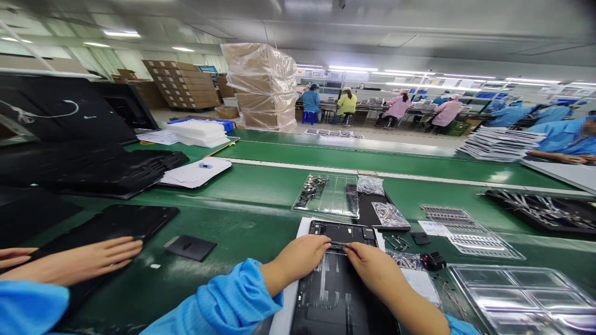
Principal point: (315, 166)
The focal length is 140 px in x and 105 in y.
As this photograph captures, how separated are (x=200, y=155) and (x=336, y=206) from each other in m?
0.79

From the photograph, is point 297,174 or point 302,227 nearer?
point 302,227

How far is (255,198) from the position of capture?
545 mm

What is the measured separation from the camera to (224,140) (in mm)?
938

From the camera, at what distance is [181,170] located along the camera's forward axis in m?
0.64

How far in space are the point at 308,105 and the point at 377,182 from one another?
12.247 feet

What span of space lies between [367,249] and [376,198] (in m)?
0.33

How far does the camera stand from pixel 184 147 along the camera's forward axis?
0.85 meters

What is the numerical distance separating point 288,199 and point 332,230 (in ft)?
0.76

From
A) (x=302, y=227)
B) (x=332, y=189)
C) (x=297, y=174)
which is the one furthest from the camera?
(x=297, y=174)

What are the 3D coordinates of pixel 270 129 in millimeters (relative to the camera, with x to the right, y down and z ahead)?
(-405, -449, 1316)

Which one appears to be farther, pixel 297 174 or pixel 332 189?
pixel 297 174

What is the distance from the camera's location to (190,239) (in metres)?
0.38

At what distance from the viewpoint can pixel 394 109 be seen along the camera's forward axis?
12.512 feet

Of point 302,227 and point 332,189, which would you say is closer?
point 302,227

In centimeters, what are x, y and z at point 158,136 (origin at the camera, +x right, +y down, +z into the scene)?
(-105.5, -26.3, 97.3)

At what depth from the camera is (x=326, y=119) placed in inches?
187.27

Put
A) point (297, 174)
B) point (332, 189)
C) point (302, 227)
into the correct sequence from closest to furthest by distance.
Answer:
point (302, 227)
point (332, 189)
point (297, 174)

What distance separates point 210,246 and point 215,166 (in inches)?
18.18

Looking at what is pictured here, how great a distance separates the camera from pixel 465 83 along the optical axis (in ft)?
10.51

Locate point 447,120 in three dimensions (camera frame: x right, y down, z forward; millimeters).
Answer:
(3532, -1635, 3842)

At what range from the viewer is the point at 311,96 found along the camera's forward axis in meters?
3.38

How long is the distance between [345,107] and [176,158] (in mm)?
3888
